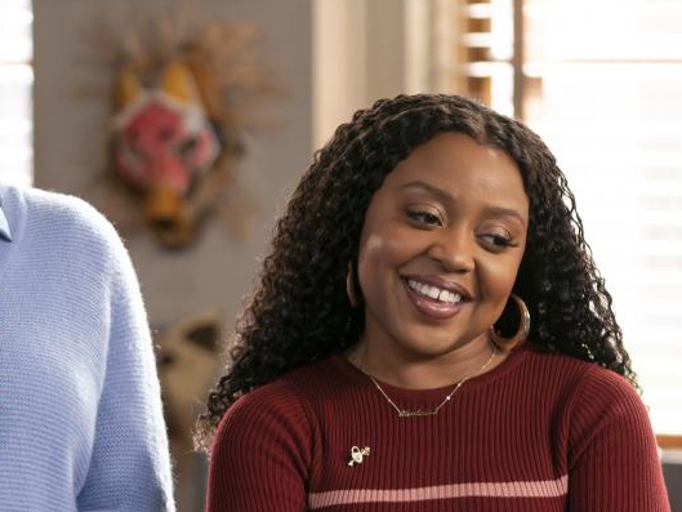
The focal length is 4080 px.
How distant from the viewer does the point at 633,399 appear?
3.23m

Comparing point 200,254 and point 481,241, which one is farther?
point 200,254

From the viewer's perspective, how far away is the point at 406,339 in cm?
319

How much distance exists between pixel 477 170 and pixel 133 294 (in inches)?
22.7

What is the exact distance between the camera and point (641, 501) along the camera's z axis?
315cm

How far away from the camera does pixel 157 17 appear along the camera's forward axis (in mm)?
9327

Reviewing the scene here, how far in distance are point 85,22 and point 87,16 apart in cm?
2

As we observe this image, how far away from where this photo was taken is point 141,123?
30.5ft

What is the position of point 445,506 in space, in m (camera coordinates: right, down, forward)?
(0.08, 0.19, 3.11)

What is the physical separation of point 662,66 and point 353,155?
557 cm

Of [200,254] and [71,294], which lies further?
[200,254]

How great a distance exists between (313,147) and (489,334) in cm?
570

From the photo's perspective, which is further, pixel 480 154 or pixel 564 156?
pixel 564 156

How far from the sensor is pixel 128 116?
9.33 metres

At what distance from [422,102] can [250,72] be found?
19.1ft

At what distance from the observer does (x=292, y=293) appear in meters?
3.42

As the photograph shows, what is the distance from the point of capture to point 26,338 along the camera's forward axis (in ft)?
11.4

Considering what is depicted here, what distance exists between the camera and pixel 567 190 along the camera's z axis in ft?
11.3

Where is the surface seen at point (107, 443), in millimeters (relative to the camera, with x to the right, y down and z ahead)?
(-204, 164, 3568)

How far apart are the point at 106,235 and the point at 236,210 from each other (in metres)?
5.58

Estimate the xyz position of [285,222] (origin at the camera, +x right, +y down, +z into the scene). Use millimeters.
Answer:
(-48, -29, 3530)
